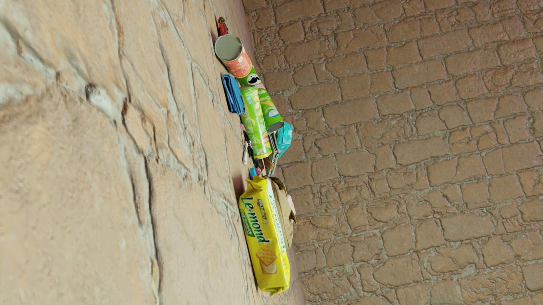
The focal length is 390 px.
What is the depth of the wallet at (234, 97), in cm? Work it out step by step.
Edges: (228, 74), (238, 115)
Actual size across the view ≈ 11.0 cm
Size in pixels = sqrt((238 - 228)^2 + (115 - 74)^2) = 42 px
Depth = focal length * actual size / size in pixels = 390 * 11.0 / 42 = 102.1 cm
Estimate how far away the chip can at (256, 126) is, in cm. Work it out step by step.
Edges: (244, 86), (262, 158)
Actual size across the view ≈ 22.8 cm
Size in pixels = sqrt((262 - 244)^2 + (158 - 86)^2) = 74 px
Depth = focal length * actual size / size in pixels = 390 * 22.8 / 74 = 120.2 cm
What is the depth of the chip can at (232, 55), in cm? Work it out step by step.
Edges: (222, 35), (243, 77)
Actual size across the view ≈ 12.5 cm
Size in pixels = sqrt((243 - 222)^2 + (77 - 35)^2) = 47 px
Depth = focal length * actual size / size in pixels = 390 * 12.5 / 47 = 103.7 cm
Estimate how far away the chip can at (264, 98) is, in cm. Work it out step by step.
Edges: (250, 62), (283, 122)
Actual size across the view ≈ 22.3 cm
Size in pixels = sqrt((283 - 250)^2 + (122 - 62)^2) = 68 px
Depth = focal length * actual size / size in pixels = 390 * 22.3 / 68 = 127.9 cm
